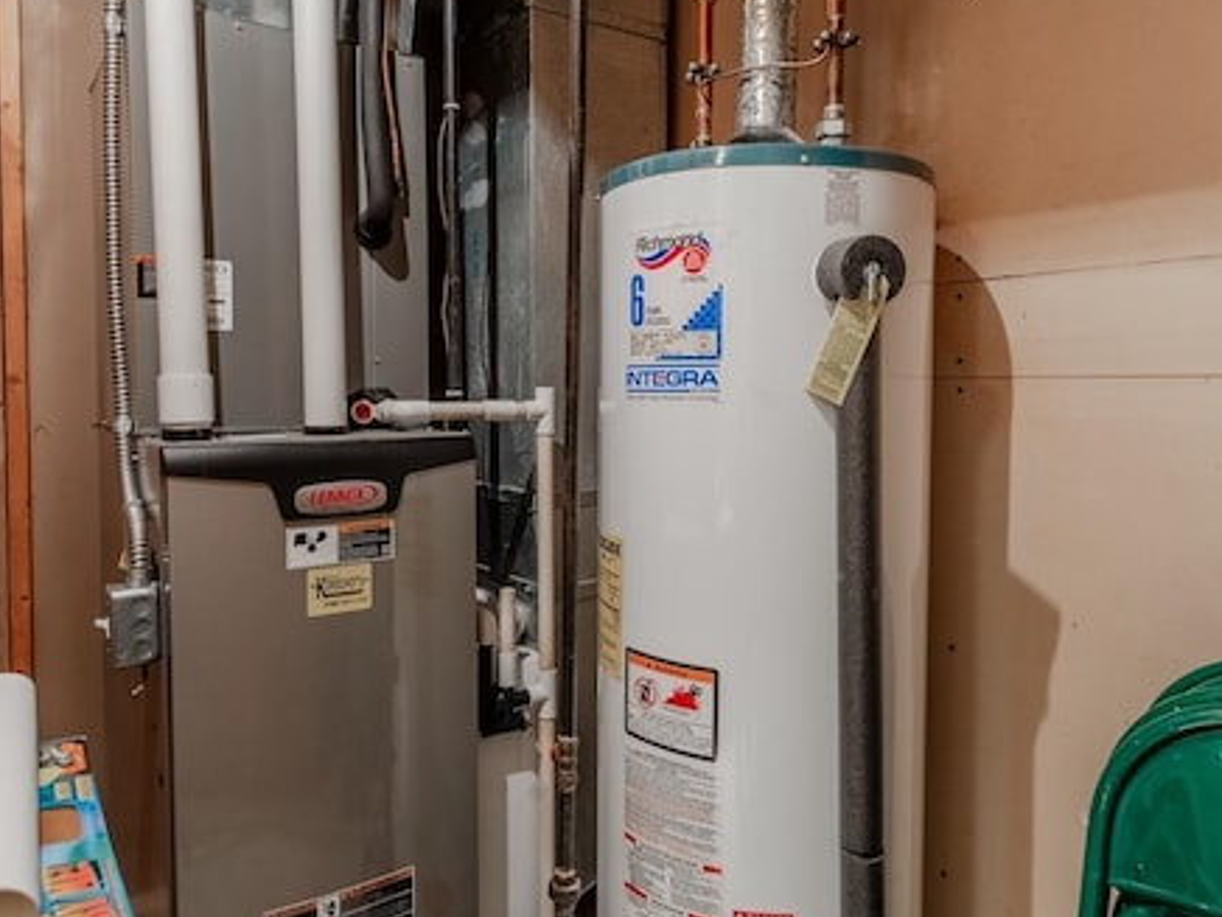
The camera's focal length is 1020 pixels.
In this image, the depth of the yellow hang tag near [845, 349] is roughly 3.9 feet.
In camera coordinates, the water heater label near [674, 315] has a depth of 4.2 feet.
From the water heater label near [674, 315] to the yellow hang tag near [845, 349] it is 0.7 feet.
